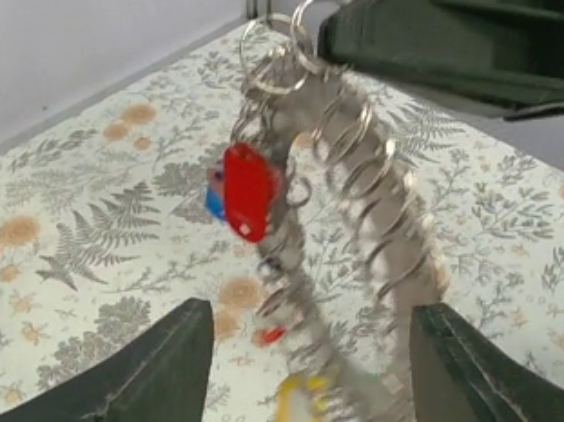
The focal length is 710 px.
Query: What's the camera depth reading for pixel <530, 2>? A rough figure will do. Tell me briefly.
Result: Judging by eye, pixel <530, 2> is 9in from the camera.
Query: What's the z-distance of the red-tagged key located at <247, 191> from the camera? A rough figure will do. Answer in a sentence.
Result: Looking through the camera, the red-tagged key located at <247, 191> is about 9in away.
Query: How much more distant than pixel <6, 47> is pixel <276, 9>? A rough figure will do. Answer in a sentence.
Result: The camera's distance to pixel <276, 9> is greater than its distance to pixel <6, 47> by 10in.
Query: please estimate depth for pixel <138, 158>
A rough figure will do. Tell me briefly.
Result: The range from the camera to pixel <138, 158> is 32in.
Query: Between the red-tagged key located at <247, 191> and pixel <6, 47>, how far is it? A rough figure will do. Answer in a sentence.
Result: The 3D distance between pixel <6, 47> and the red-tagged key located at <247, 191> comes to 26in.
